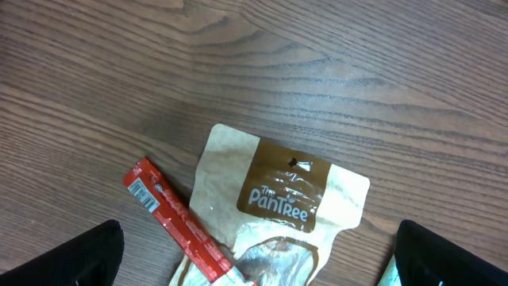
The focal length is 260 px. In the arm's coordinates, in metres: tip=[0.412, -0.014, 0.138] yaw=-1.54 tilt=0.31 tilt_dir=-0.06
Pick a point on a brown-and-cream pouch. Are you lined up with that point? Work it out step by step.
Brown-and-cream pouch: at (275, 199)
Going straight down, the gripper lands at: (249, 161)
Error right in the image: about 0.022 m
Error up in the image: about -0.030 m
Image right, in the arm's axes = (cos(yaw), sin(yaw)) = (cos(-1.54), sin(-1.54)) = (0.031, -1.000)
Image up, in the arm's axes = (-sin(yaw), cos(yaw)) = (1.000, 0.031)
Move = error right * image right + error up * image up = 0.022 * (0.031, -1.000) + (-0.030) * (1.000, 0.031) = (-0.029, -0.023) m
Target = tip + move = (0.412, -0.014) + (-0.029, -0.023) = (0.383, -0.037) m
Length of the move = sqrt((-0.029)^2 + (-0.023)^2) = 0.037 m
Lined up (within 0.02 m)? 0.037 >= 0.02, so no
